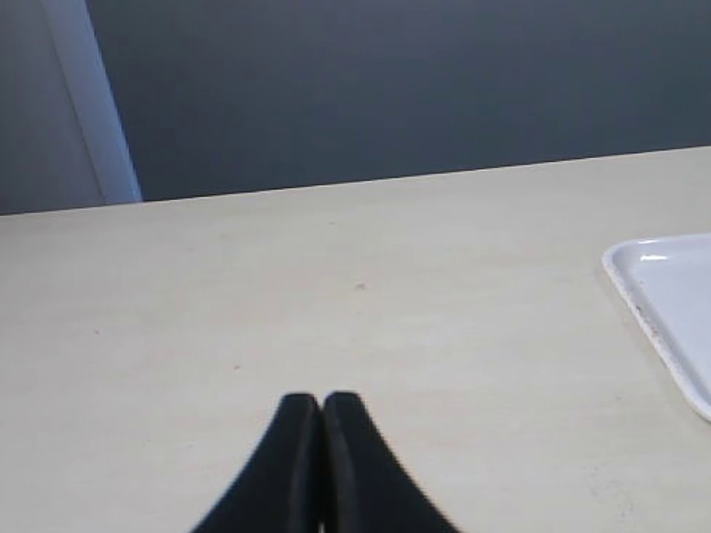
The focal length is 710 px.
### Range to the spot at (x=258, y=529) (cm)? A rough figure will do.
About 8 cm

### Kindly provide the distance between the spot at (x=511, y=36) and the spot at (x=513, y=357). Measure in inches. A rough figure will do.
About 20 in

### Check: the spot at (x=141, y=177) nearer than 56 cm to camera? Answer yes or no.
No

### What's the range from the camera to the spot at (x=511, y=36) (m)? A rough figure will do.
About 0.82 m

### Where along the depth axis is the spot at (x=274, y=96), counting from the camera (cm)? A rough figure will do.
About 87 cm

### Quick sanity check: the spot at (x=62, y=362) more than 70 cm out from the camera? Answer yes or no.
No

